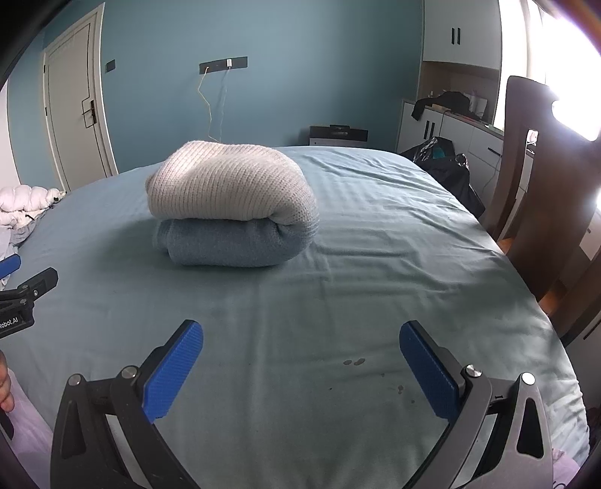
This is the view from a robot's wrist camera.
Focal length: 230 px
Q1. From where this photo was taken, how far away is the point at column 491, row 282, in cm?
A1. It's 30.9cm away.

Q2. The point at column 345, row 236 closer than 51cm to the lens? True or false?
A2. True.

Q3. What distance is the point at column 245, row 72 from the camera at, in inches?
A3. 42.0in.

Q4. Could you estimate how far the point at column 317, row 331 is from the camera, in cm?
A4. Looks like 24.2cm.

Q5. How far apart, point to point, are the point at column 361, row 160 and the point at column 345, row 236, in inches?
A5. Around 16.9in.

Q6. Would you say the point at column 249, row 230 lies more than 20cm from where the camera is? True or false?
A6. True.

